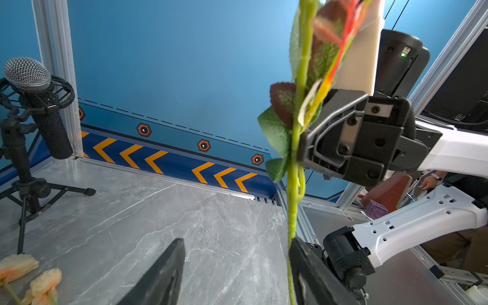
Question: fingertips to the microphone at (36, 92), forward component along the gripper's axis only? A rough figure will do.
Answer: ~9in

Question: The microphone at (36, 92), left of the hand or right of it?
Answer: left

Question: Would the jaws have to travel up or down in the wrist-cam image to be aimed directly at the microphone at (36, 92)?
Answer: up

